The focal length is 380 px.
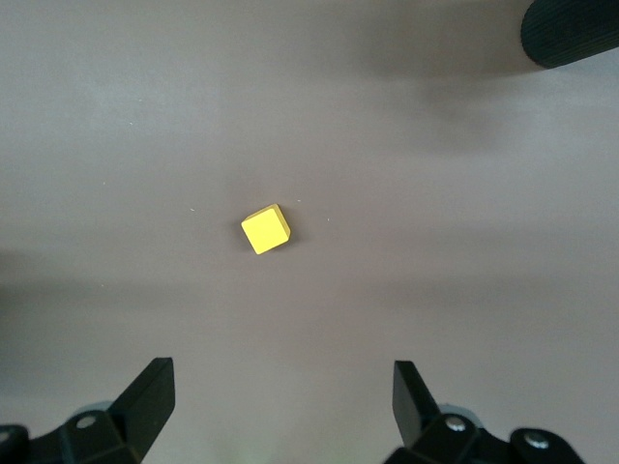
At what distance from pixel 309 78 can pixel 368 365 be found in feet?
1.46

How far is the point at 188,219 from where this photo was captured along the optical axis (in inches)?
21.70

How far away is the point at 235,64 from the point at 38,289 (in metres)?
0.46

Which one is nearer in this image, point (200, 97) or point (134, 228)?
point (200, 97)

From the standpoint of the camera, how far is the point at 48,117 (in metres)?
0.52

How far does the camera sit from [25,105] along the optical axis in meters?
0.52

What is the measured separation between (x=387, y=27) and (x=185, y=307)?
1.634 ft

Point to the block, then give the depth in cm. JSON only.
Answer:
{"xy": [266, 231], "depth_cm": 50.0}

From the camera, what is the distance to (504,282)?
569mm

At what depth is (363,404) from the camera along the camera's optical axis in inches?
24.35

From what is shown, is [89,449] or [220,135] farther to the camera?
[220,135]

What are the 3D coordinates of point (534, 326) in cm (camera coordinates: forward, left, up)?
(58.5, -35.0, -14.6)

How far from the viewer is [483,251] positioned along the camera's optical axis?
55.9 cm

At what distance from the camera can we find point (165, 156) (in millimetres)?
531

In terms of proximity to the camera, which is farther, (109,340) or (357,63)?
(109,340)

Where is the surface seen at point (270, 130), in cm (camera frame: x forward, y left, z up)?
(52.3, 5.8, 14.3)

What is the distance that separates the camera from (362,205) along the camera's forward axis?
54.5 centimetres

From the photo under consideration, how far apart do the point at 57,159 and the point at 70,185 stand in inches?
1.51
